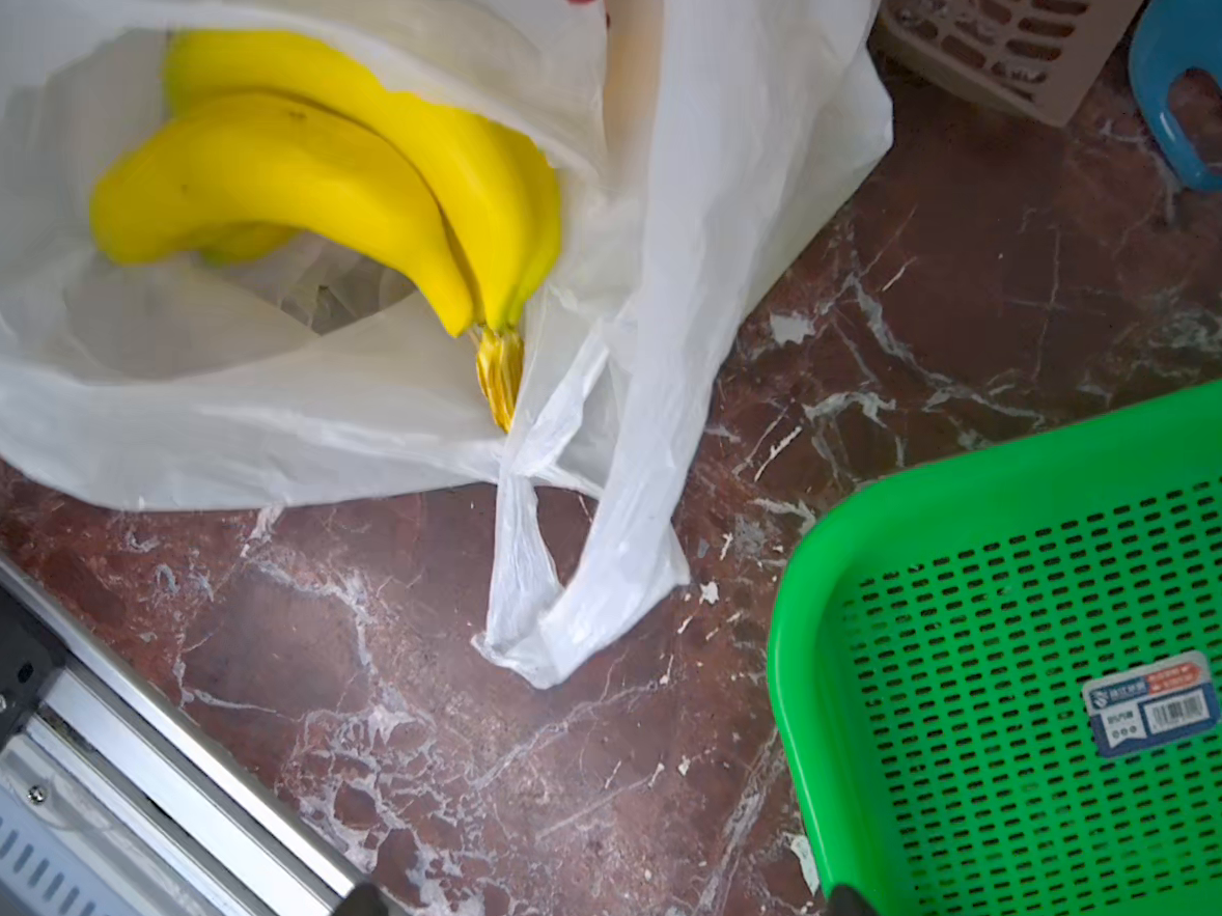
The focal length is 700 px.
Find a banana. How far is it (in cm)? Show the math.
Position in the image: (257, 156)
Opposite edges: (117, 162), (446, 232)
Apparent size = √((446 - 117)² + (232 - 162)²) = 336 px
Real size ≈ 11.4 cm
Depth = focal length × real size / apparent size = 700 × 11.4 / 336 = 23.8 cm
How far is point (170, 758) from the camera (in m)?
0.368
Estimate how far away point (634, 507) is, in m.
0.189
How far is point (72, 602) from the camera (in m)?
0.368
